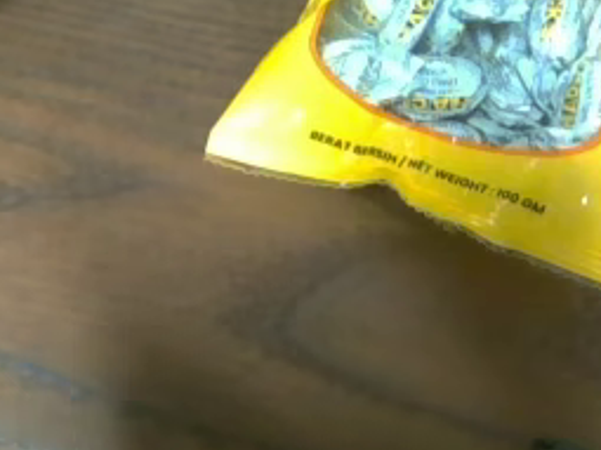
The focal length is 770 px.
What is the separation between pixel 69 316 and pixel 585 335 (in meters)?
0.14

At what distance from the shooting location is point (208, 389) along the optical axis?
0.661 feet

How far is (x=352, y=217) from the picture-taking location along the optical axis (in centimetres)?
22.7

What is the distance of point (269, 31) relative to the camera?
0.25 metres

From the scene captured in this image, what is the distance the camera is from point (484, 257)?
228 mm

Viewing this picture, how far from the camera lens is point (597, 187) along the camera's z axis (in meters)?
0.21

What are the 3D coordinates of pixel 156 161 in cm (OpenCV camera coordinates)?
(-4.3, -1.9, 22.3)

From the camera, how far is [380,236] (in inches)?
8.89

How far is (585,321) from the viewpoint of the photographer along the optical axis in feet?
0.74

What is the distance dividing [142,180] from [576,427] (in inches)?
5.21

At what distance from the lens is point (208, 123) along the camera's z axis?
0.23 meters

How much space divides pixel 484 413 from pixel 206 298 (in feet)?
0.26

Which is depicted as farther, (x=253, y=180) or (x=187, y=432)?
(x=253, y=180)

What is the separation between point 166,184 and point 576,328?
0.388 feet

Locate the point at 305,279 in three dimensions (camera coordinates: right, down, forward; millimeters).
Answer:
(0, 15, 217)

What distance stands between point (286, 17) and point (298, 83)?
5.0 cm

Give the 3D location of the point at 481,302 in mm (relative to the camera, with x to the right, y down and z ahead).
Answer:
(48, 21, 223)

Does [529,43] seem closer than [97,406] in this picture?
No

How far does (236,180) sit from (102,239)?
0.141 ft

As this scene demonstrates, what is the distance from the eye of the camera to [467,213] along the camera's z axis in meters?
0.21
